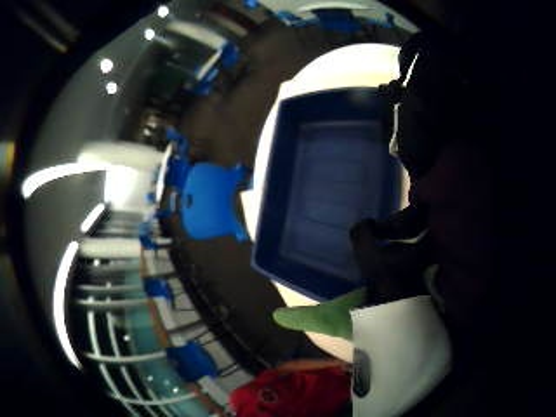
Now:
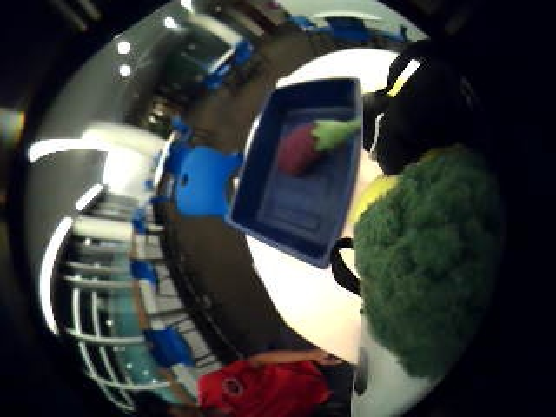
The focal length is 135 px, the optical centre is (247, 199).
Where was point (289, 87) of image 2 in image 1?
[300, 98]
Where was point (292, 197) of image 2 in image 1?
[316, 228]
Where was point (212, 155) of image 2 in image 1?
[216, 171]
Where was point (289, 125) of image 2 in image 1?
[304, 142]
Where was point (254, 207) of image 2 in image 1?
[275, 239]
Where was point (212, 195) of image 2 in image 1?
[221, 215]
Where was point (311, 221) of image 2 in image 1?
[338, 254]
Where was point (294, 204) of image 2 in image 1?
[318, 235]
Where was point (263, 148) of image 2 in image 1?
[278, 174]
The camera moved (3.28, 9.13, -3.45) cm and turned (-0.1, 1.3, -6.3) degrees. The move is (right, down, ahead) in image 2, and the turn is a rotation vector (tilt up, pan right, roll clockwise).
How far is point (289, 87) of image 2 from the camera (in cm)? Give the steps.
Same point in image 1: (300, 98)
Lens distortion: too large to triangulate
Depth ≈ 31.0 cm
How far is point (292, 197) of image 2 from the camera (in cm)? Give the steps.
Same point in image 1: (316, 228)
Lens distortion: too large to triangulate
Depth ≈ 33.5 cm
